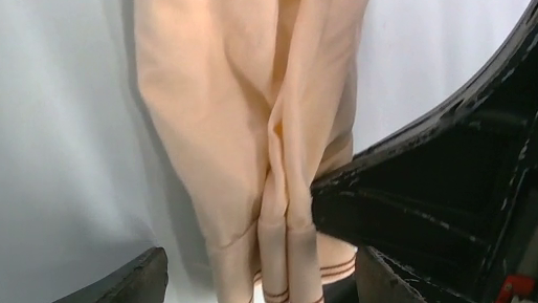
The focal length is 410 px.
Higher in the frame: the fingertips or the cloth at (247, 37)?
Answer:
the cloth at (247, 37)
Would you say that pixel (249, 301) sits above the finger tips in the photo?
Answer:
no
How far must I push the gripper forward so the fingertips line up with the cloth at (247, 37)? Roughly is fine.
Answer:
5 cm
